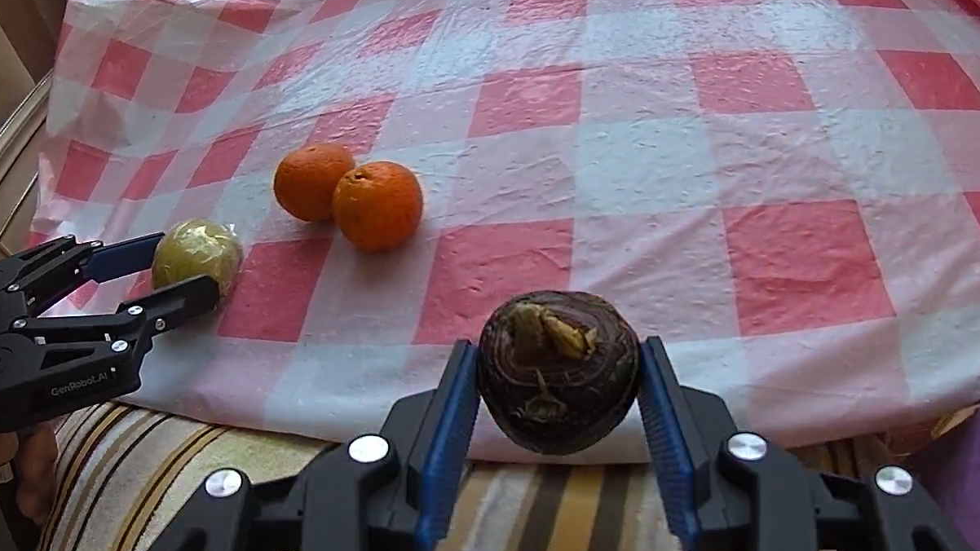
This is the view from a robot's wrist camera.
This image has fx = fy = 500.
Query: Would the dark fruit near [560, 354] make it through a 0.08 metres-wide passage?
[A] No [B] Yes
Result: B
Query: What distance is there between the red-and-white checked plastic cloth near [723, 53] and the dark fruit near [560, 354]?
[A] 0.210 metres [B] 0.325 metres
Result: A
